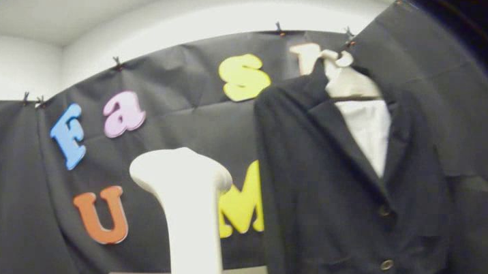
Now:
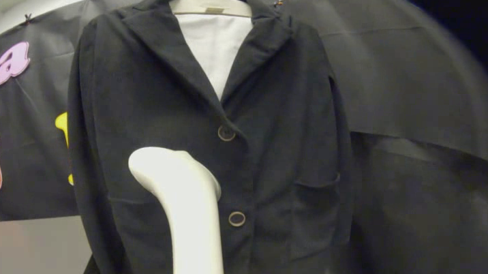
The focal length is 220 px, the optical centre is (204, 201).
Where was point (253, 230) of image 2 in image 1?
[395, 271]
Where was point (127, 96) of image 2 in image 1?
[330, 185]
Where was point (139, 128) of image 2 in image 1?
[341, 210]
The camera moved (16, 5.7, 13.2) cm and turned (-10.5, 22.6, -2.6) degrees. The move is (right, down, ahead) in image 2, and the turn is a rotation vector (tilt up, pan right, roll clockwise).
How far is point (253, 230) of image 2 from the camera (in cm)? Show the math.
Match in image 1: (395, 271)
Lens distortion: too large to triangulate
Depth by eye ~ 28.8 cm
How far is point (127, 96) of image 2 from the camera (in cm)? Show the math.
Match in image 1: (330, 185)
Lens distortion: too large to triangulate
Depth by eye ~ 21.5 cm
